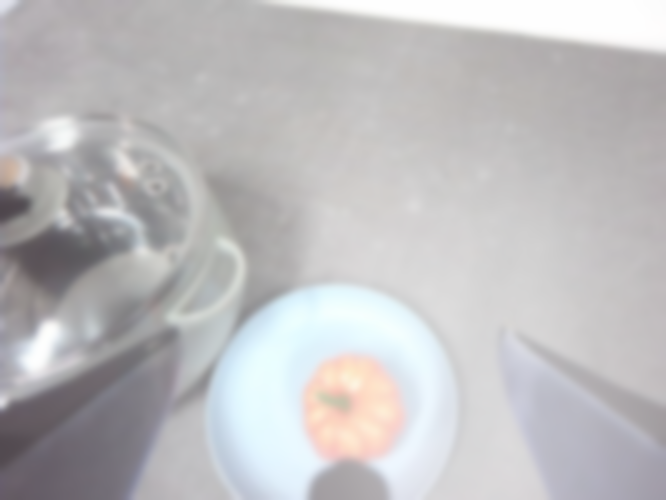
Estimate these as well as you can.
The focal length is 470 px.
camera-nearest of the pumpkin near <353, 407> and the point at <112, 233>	the pumpkin near <353, 407>
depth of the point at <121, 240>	18.1 inches
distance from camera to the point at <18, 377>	11.0 inches
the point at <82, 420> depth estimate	3.3 inches
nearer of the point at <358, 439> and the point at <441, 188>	the point at <358, 439>
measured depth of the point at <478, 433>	14.8 inches
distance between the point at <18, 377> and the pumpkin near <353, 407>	8.4 inches
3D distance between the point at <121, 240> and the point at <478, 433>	14.5 inches
